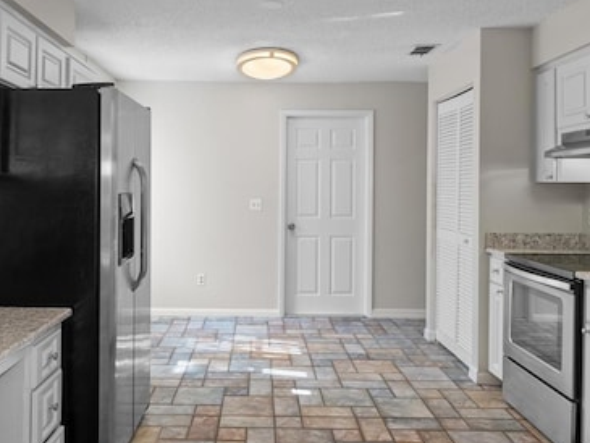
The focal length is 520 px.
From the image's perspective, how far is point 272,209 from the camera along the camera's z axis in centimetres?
536

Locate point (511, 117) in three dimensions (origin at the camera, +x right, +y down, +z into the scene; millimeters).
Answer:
(1458, -714, 3647)

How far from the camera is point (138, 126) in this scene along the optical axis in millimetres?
2640

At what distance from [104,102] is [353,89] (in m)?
3.55

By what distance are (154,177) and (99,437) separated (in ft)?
11.0

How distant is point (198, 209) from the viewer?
5.32 meters

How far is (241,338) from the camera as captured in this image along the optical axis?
464cm

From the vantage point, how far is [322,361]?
4118mm

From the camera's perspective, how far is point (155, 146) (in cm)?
525

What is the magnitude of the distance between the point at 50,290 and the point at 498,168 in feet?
9.48

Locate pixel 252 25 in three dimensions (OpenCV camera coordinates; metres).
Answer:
(-0.29, -1.33, 3.45)

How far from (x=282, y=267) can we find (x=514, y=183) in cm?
247

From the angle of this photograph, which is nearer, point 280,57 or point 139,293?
point 139,293

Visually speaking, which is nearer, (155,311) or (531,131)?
(531,131)

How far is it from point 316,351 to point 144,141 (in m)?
2.37

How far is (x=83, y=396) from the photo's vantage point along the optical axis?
2261 mm

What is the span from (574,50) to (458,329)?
2123 mm

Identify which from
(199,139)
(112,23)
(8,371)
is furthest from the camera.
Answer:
(199,139)

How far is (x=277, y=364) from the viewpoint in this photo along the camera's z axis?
401 centimetres

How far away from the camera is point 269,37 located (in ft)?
12.4

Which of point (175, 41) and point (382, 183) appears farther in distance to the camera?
point (382, 183)

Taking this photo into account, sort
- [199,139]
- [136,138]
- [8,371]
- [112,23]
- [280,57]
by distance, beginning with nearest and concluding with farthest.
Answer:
[8,371]
[136,138]
[112,23]
[280,57]
[199,139]

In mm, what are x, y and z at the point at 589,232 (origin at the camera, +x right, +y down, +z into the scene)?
(1940, 60, 3658)
